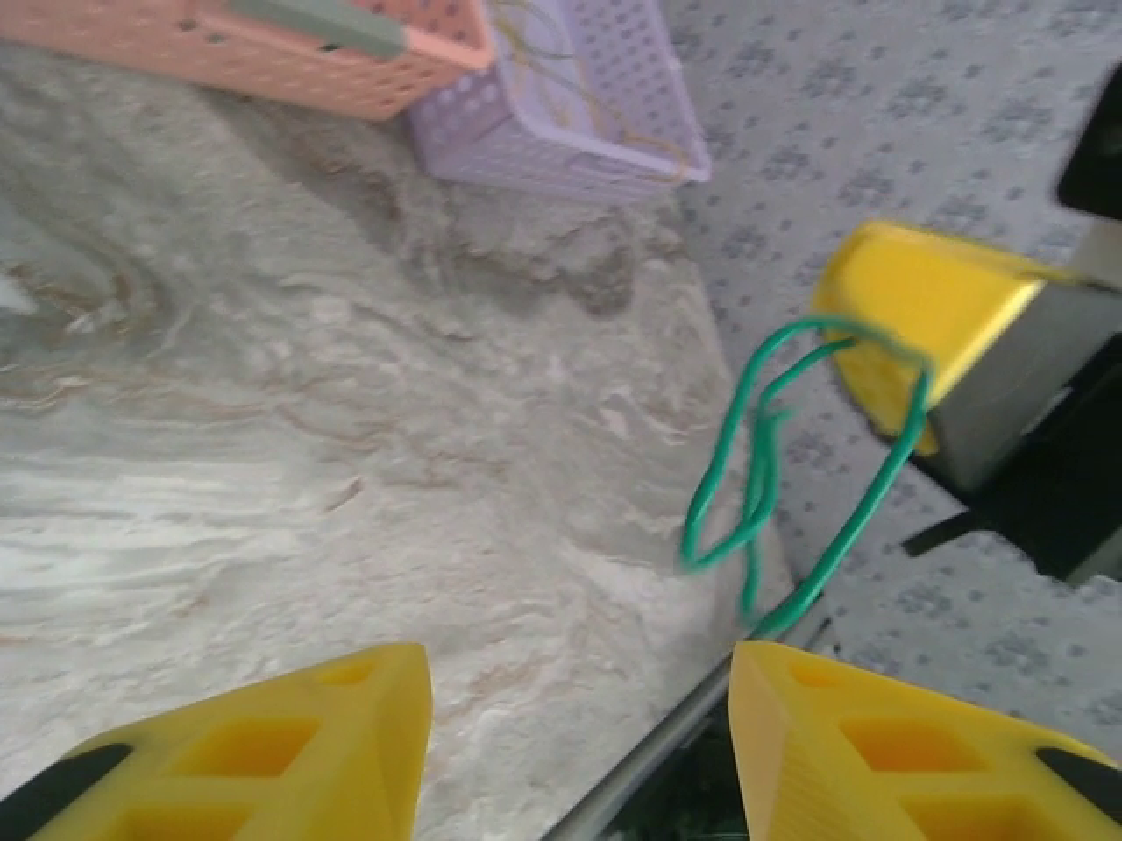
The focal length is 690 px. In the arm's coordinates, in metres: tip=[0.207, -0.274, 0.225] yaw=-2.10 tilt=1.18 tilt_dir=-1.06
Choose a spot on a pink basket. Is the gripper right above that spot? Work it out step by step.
Pink basket: pixel (200, 42)
Spot straight below the gripper: (55, 731)
Gap right in the picture: about -0.040 m, ignoring height (the point only appears right of the landing spot because of the viewpoint)
Gap up in the picture: about 0.250 m
Picture right, in the arm's axes = (cos(yaw), sin(yaw)) = (cos(-2.10), sin(-2.10)) = (-0.505, -0.863)
Picture up, in the arm's axes = (-sin(yaw), cos(yaw)) = (0.863, -0.505)
Move = gap right * picture right + gap up * picture up = -0.040 * (-0.505, -0.863) + 0.250 * (0.863, -0.505) = (0.236, -0.092) m
Target = tip + move = (0.207, -0.274) + (0.236, -0.092) = (0.443, -0.366) m
Distance to move = sqrt(0.236^2 + (-0.092)^2) = 0.253 m
Lined up (within 0.02 m)? 0.253 >= 0.02, so no
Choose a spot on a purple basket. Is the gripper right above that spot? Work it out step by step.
Purple basket: pixel (509, 127)
Spot straight below the gripper: (55, 731)
Gap right in the picture: about 0.097 m
Gap up in the picture: about 0.300 m
Picture right, in the arm's axes = (cos(yaw), sin(yaw)) = (cos(-2.10), sin(-2.10)) = (-0.505, -0.863)
Picture up, in the arm's axes = (-sin(yaw), cos(yaw)) = (0.863, -0.505)
Move = gap right * picture right + gap up * picture up = 0.097 * (-0.505, -0.863) + 0.300 * (0.863, -0.505) = (0.210, -0.235) m
Target = tip + move = (0.207, -0.274) + (0.210, -0.235) = (0.417, -0.509) m
Distance to move = sqrt(0.210^2 + (-0.235)^2) = 0.315 m
Lined up (within 0.02 m)? 0.315 >= 0.02, so no
